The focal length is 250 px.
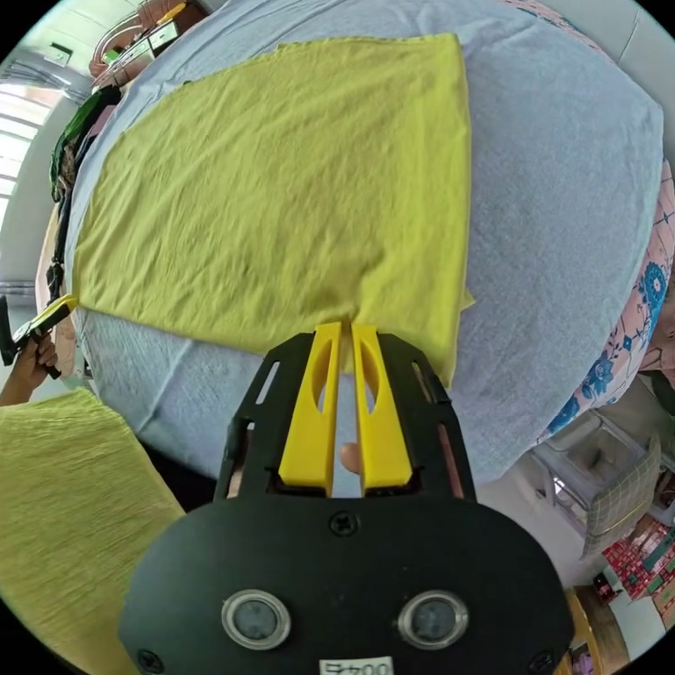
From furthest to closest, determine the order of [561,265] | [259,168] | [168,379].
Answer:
1. [168,379]
2. [259,168]
3. [561,265]

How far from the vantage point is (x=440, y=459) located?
0.062 meters

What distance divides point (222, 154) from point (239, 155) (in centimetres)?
3.3

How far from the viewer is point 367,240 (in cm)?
20.0

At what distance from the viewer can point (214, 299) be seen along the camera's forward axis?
247 mm

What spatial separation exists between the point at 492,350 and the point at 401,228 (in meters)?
0.131

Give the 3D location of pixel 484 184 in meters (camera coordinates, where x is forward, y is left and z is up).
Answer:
(0.177, -0.134, 0.143)

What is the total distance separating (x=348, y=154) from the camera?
0.199m

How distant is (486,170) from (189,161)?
1.207ft

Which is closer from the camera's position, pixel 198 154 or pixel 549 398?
pixel 549 398

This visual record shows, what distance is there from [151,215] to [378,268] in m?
0.342

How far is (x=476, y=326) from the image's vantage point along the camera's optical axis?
7.46 inches

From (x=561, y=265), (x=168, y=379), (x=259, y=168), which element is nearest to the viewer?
(x=561, y=265)

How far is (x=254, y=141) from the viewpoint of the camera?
22.6cm

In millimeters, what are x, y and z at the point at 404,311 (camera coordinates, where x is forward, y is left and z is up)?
(188, -52, 21)

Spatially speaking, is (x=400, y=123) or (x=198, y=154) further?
(x=198, y=154)

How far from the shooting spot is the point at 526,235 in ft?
0.564

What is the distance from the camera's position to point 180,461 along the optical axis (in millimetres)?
291

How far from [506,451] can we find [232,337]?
0.978 feet

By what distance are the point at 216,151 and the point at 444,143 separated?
27.1cm

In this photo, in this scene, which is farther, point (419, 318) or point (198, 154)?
point (198, 154)

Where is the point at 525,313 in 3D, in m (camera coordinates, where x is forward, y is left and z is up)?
(0.178, -0.165, 0.021)

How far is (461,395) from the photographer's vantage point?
7.72 inches
